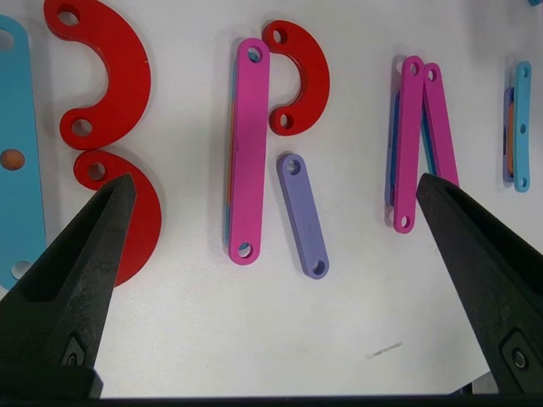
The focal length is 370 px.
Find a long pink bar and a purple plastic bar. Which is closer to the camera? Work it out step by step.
Long pink bar: at (410, 86), depth ≈ 26.4 cm
Purple plastic bar: at (290, 163), depth ≈ 23.7 cm
Compare the depths: 23.7 < 26.4
Closer to the camera: purple plastic bar
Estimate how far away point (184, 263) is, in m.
0.212
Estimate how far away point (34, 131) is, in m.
0.161
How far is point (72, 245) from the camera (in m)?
0.086
